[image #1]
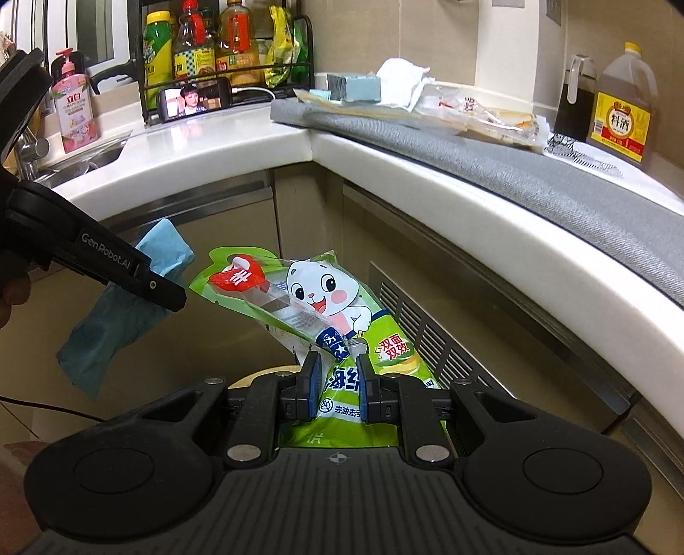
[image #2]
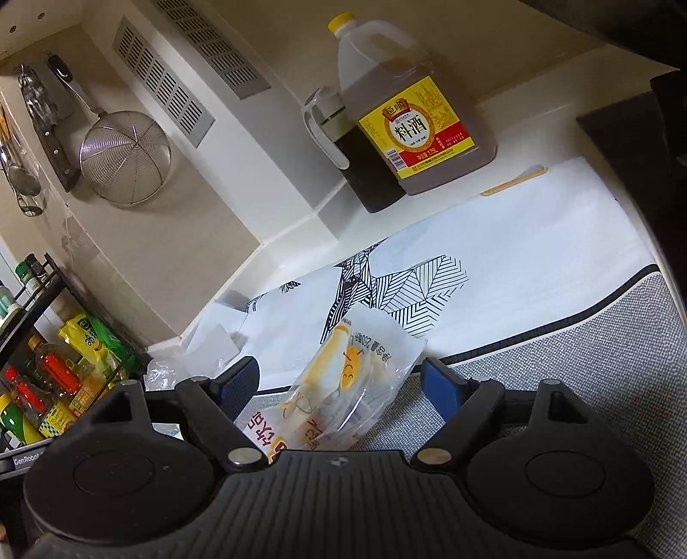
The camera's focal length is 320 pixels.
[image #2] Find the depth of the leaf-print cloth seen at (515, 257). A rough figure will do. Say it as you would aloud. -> Sixteen centimetres.
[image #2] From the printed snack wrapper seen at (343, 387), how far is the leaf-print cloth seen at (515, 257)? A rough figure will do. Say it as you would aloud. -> Twelve centimetres.
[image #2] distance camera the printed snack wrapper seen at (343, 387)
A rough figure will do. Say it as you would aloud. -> Sixteen centimetres.
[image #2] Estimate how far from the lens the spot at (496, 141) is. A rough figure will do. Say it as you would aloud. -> Thirty-five centimetres.
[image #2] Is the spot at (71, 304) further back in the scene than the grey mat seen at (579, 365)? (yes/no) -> Yes.
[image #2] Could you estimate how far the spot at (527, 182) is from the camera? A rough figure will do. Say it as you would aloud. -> Nineteen centimetres.
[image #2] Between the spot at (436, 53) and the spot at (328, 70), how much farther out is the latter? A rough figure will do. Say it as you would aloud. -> Eight centimetres.
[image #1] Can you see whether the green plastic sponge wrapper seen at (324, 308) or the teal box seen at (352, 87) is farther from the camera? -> The teal box.
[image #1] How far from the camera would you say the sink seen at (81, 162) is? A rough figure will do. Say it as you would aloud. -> Forty-four centimetres.
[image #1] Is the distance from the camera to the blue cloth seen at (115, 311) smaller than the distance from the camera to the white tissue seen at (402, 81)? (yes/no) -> Yes.
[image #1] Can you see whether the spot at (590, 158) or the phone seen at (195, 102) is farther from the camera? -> The phone seen at (195, 102).
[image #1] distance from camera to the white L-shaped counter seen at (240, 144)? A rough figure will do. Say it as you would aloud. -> Thirty-one centimetres.
